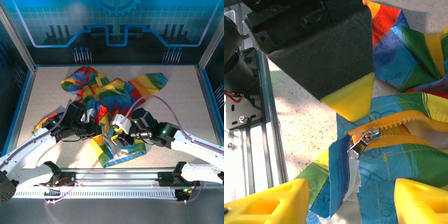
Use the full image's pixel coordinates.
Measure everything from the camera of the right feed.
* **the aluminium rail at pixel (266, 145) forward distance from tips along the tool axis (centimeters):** 20.0
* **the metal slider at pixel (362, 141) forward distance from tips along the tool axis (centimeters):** 4.9
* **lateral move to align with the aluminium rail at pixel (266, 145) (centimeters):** left 14.3
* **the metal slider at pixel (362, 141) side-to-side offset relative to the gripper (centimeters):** right 0.9
